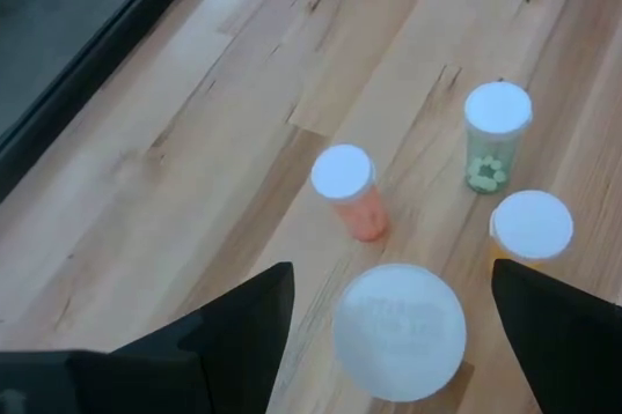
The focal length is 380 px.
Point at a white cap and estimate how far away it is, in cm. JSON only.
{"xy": [397, 324], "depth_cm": 12.6}
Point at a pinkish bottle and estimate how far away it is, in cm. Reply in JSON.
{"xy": [344, 171], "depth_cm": 16.0}
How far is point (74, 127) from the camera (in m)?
0.310
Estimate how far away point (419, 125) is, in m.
0.233
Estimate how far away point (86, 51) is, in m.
0.322
